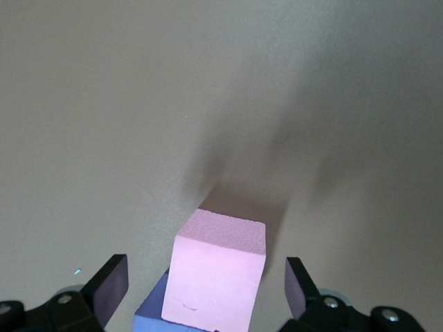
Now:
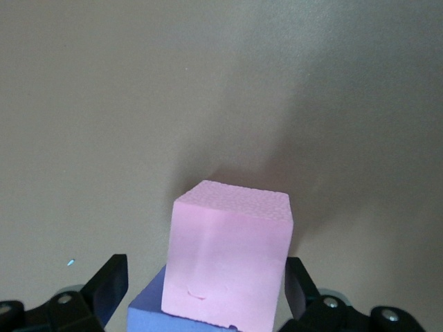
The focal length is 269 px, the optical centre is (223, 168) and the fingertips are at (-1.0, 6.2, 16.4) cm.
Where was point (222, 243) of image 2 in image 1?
[211, 268]
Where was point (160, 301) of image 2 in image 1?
[160, 310]
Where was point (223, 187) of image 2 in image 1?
[213, 216]
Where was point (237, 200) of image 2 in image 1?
[224, 232]
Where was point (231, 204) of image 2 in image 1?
[219, 236]
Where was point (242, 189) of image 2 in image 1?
[228, 219]
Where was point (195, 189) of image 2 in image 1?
[191, 220]
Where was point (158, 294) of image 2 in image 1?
[160, 304]
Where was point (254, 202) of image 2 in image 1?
[237, 234]
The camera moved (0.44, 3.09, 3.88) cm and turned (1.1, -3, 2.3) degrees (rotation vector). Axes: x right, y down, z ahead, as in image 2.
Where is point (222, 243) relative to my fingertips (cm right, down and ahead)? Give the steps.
Same point in image 1: (211, 268)
Lens distortion: small
With the camera's turn undone = (211, 268) rotated by (-1.1, 3, -2.3) degrees = (229, 274)
Parallax in y = 274 - 243 = 31 px
Pixels from centre = 274 - 168 = 106 px
Depth = (focal length × move down - pixels from centre × move ahead) / parallax = (269 × 3.09 - 106 × 3.88) / 31 = (831.21 - 411.28) / 31 = 419.93 / 31 = 13.5 cm
Right of the camera = (x - centre x) × depth / focal length = (222 - 223) × 13.5 / 269 = -0.1 cm
Down from the camera = (y - centre y) × depth / focal length = (243 - 168) × 13.5 / 269 = 3.8 cm
From the fingertips = (right, down, depth) - fingertips = (-0.1, 3.8, 13.5) - (-1.0, 6.2, 16.4) = (0.9, -2.4, -2.9) cm
If I closed now, would that point be between the fingertips? no
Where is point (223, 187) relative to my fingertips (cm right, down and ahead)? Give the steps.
Same point in image 1: (213, 216)
Lens distortion: small
With the camera's turn undone = (213, 216) rotated by (-1.1, 3, -2.3) degrees = (229, 221)
Parallax in y = 221 - 187 = 34 px
Pixels from centre = 221 - 168 = 53 px
Depth = (focal length × move down - pixels from centre × move ahead) / parallax = (269 × 3.09 - 53 × 3.88) / 34 = (831.21 - 205.64) / 34 = 625.57 / 34 = 18.4 cm
Right of the camera = (x - centre x) × depth / focal length = (223 - 223) × 18.4 / 269 = 0.0 cm
Down from the camera = (y - centre y) × depth / focal length = (187 - 168) × 18.4 / 269 = 1.3 cm
From the fingertips = (right, down, depth) - fingertips = (0.0, 1.3, 18.4) - (-1.0, 6.2, 16.4) = (1.0, -4.9, 2.0) cm
If I closed now, would that point be between the fingertips? no
